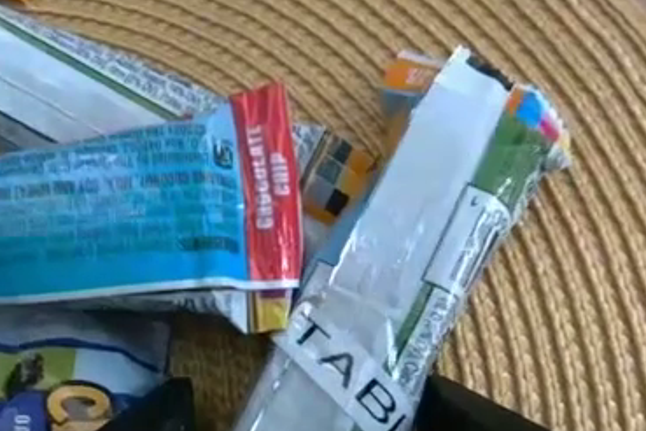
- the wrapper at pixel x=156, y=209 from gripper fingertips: 45 millimeters
